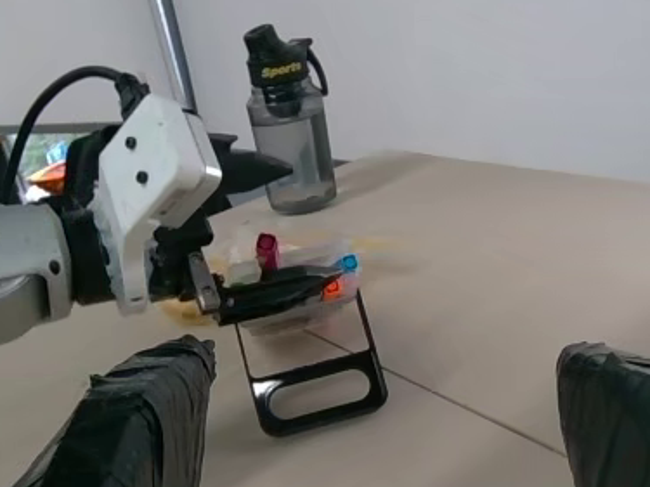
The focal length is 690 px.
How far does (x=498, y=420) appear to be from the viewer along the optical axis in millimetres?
353

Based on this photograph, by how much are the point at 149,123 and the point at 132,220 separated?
0.134 feet

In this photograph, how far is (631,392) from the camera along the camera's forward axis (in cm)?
7.7

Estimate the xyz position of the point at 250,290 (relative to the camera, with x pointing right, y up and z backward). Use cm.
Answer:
(-3.8, -2.5, -35.4)

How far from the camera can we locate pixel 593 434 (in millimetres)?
86

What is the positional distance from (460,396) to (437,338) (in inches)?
2.57

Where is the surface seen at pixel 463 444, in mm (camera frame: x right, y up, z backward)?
(71, -102, -340)

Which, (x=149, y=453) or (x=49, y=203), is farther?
(x=49, y=203)

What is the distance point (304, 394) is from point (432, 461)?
0.094 meters

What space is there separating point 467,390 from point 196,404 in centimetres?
31.1

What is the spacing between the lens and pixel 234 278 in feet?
1.200

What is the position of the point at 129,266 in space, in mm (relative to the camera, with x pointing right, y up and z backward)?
(-86, -10, -301)

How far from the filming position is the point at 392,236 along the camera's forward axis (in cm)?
63.3

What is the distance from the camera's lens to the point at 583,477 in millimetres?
90

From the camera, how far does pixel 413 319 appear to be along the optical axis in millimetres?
470

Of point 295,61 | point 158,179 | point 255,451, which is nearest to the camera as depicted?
point 158,179

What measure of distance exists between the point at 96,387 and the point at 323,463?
289mm

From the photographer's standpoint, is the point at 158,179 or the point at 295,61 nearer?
the point at 158,179

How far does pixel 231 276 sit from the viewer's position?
369mm

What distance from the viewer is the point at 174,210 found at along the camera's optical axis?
0.955 feet

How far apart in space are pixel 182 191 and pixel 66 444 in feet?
0.732

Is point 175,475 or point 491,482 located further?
point 491,482

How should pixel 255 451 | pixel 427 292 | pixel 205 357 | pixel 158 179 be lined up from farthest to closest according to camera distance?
pixel 427 292
pixel 255 451
pixel 158 179
pixel 205 357
